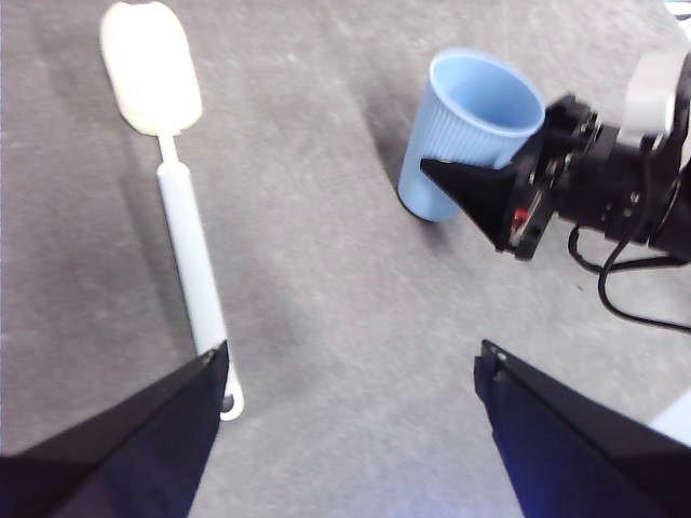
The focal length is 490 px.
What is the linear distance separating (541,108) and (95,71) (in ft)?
1.038

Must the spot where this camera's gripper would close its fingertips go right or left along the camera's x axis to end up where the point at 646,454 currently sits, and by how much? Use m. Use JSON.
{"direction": "right", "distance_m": 0.043}

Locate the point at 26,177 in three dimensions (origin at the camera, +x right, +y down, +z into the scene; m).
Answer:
(-0.204, -0.051, 0.307)

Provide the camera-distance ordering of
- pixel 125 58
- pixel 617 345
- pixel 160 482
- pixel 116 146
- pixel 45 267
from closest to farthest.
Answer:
1. pixel 160 482
2. pixel 45 267
3. pixel 125 58
4. pixel 116 146
5. pixel 617 345

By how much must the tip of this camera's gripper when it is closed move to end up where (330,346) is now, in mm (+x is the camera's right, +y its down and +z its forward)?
(-16, 34, 207)

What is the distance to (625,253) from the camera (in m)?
0.505

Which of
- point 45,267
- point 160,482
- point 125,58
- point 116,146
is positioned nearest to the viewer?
point 160,482

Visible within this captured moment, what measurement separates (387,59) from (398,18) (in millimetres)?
66

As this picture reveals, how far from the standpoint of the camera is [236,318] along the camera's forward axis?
322mm

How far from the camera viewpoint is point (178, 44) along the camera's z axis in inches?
13.02

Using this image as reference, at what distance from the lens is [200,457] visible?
110 mm

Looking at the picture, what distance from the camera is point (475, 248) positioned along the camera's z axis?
0.428 metres

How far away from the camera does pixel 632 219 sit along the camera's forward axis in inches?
11.90

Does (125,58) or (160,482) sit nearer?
(160,482)

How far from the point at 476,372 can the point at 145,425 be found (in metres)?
0.082

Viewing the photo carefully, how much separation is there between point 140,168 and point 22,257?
0.093 m

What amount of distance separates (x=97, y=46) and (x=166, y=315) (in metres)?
0.214

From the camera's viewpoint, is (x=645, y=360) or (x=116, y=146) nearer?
(x=116, y=146)

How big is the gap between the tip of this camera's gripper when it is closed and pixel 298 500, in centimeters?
20.0

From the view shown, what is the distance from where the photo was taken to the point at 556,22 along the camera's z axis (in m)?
0.638

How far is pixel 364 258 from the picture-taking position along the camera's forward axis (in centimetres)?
37.9

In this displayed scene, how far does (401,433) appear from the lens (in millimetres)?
334

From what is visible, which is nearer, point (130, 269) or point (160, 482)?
point (160, 482)

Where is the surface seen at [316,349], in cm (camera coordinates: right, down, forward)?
(-2.5, 6.1, 33.5)

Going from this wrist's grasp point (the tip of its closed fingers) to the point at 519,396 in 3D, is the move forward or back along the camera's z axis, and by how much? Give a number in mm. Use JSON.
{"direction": "back", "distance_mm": 29}

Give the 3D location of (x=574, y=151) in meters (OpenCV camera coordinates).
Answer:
(0.145, -0.071, 0.322)

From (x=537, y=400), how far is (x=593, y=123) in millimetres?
291
